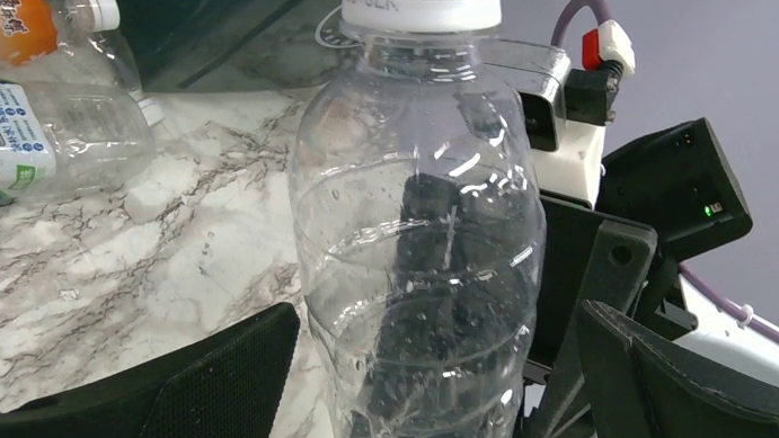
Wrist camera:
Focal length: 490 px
<question>To make space for a caption beside the white screw cap at pixel (423, 5), away from the blue-and-green printed label at pixel (15, 139), should the image be padded on the left or right edge?</question>
<answer>Right</answer>
<question>If the orange-filled bottle at pixel (21, 14) and the white screw cap at pixel (423, 5) swapped places, would the orange-filled bottle at pixel (21, 14) end up farther right in the picture?</question>
<answer>Yes</answer>
<question>Suppose you skip the orange-filled bottle at pixel (21, 14) except when it is farther from the camera than the white screw cap at pixel (423, 5). Do you skip the orange-filled bottle at pixel (21, 14)?</question>
<answer>No</answer>
<question>If the camera turned away from the orange-filled bottle at pixel (21, 14) by mistake, from which edge of the view would the orange-filled bottle at pixel (21, 14) leave, right or left?</question>
<answer>Left</answer>
